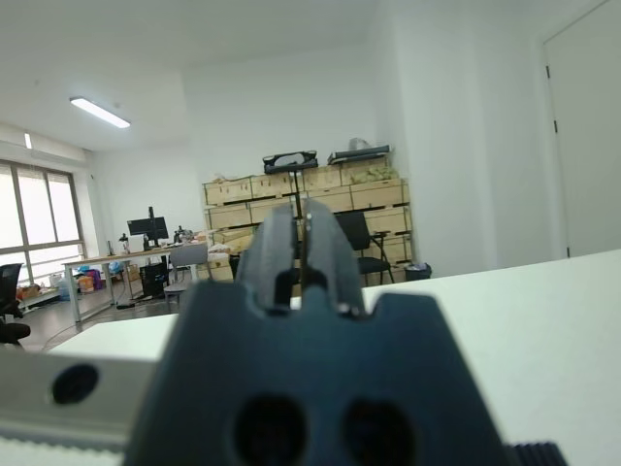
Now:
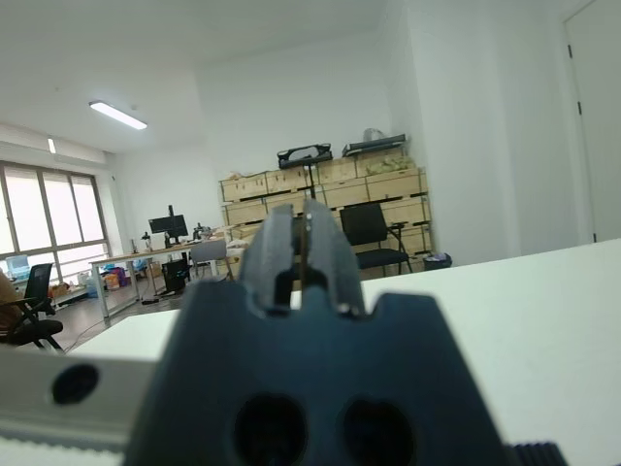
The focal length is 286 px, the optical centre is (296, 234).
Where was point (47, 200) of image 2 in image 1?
[20, 197]
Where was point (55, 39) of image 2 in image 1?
[38, 32]
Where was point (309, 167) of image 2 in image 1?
[294, 173]
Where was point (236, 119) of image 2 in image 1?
[222, 123]
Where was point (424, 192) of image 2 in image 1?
[406, 203]
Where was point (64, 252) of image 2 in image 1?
[36, 252]
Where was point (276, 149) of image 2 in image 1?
[261, 155]
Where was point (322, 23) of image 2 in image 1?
[311, 33]
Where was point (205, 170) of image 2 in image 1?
[188, 172]
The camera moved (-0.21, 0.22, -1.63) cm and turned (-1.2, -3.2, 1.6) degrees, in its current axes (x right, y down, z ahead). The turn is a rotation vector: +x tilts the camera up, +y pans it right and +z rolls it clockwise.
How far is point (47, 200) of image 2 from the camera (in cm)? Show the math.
In image 1: (20, 197)
Lens distortion: small
Without the rotation = (20, 197) rotated by (1.2, 3.2, -1.6) degrees = (48, 200)
Disparity in x = 48 - 47 = 1 px, too small to triangulate
Depth by eye: about 472.2 cm
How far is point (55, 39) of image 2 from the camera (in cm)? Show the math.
In image 1: (38, 32)
Lens distortion: too large to triangulate
Depth by eye: about 265.9 cm
